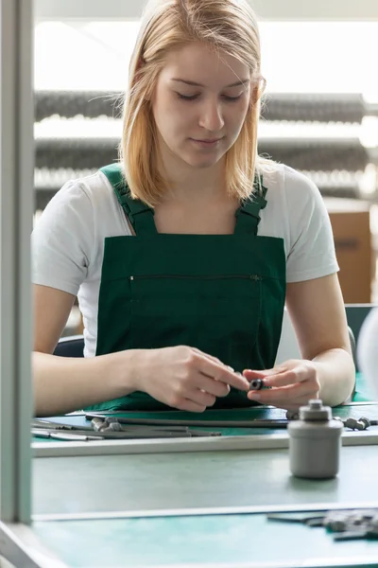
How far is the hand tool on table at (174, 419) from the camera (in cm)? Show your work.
Endpoints: (86, 417), (286, 417)
True size ≈ 25.2 cm
Size in the image = 286 − 86 = 200 px
Focal length ≈ 1540 px
Depth = focal length × true size / size in the image = 1540 × 25.2 / 200 = 194.0 cm
